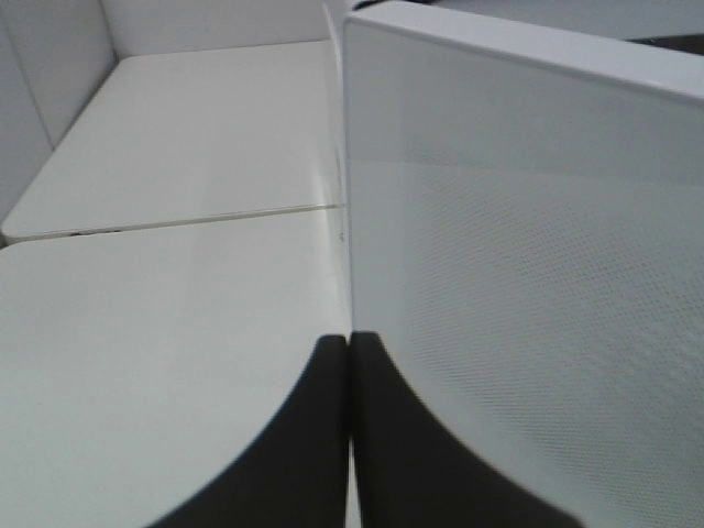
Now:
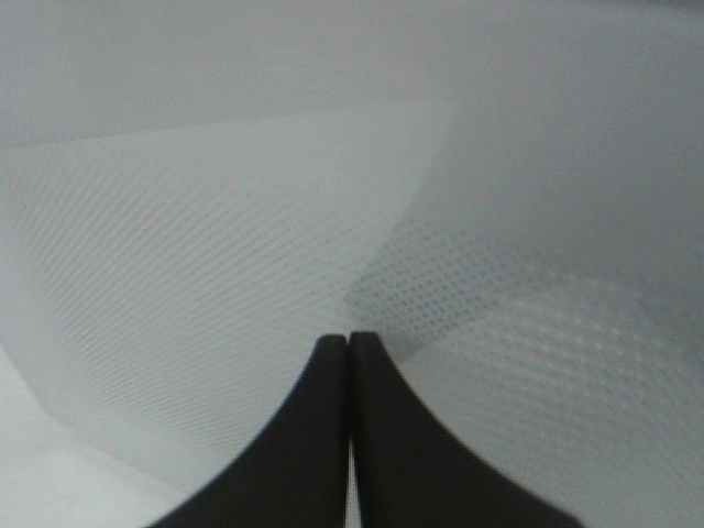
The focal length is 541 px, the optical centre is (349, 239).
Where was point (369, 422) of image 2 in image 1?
on the gripper
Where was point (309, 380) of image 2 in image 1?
on the gripper
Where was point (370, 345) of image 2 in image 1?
on the gripper
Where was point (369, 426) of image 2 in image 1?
on the gripper
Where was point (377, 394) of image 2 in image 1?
on the gripper
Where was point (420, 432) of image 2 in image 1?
on the gripper
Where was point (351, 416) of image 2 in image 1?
on the gripper
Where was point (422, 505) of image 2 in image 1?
on the gripper
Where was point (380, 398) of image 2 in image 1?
on the gripper
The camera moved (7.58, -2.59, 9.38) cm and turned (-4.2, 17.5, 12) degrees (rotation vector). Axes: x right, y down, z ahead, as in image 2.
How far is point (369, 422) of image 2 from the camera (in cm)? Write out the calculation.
In image 1: it moves with the camera, so can't triangulate
Depth: about 8.3 cm
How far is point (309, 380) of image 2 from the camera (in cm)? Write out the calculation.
In image 1: it moves with the camera, so can't triangulate
Depth: about 9.6 cm
